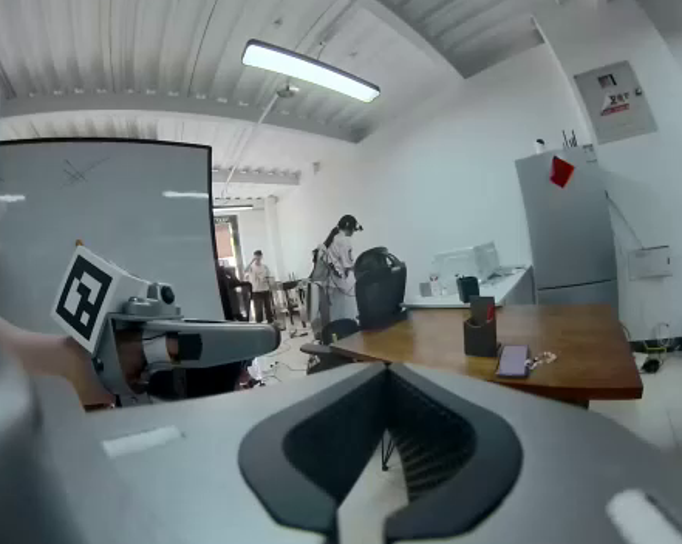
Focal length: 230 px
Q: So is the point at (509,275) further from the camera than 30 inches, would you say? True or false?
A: true
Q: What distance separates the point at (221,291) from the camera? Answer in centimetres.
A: 99 centimetres
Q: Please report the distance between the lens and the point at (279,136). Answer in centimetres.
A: 284 centimetres
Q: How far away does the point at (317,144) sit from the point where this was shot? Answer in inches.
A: 124 inches
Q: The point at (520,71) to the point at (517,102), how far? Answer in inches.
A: 13 inches
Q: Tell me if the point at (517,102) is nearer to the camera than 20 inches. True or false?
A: false
